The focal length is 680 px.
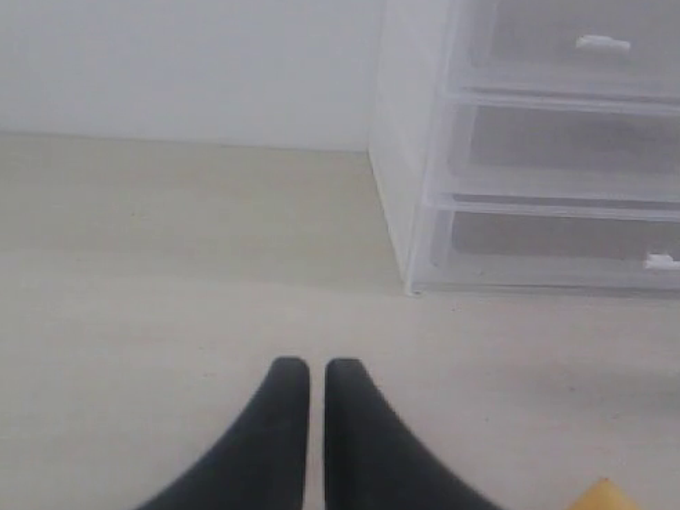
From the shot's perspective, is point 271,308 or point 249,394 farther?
point 271,308

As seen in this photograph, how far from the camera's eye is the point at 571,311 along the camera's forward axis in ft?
1.62

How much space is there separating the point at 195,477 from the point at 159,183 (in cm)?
55.7

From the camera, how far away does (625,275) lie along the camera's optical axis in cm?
51.2

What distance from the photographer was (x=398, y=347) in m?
0.44

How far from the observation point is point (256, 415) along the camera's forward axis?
9.3 cm

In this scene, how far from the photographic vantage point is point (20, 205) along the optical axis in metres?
0.55

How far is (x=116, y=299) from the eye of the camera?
0.46 metres

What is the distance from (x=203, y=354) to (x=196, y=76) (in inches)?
12.52

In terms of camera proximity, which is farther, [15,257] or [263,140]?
[263,140]

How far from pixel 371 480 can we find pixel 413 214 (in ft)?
1.34

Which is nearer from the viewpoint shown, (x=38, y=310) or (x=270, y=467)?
(x=270, y=467)

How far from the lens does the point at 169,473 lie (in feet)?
1.12

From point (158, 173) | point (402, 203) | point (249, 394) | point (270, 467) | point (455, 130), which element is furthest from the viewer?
point (158, 173)

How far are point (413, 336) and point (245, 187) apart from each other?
24.0cm

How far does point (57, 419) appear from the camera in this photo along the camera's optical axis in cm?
36.5

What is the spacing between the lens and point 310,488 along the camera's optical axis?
4.44 inches

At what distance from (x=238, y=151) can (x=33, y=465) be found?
1.300 feet

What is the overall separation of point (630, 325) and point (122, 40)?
48.5 cm

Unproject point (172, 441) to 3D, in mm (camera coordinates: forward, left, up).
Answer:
(359, 89, -98)

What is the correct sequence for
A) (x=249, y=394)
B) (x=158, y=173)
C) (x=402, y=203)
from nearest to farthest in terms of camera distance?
(x=249, y=394)
(x=402, y=203)
(x=158, y=173)

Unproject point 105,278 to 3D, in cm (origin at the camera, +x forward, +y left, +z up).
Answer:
(47.6, 16.5, -1.6)

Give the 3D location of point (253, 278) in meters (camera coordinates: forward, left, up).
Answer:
(0.491, 0.063, -0.017)
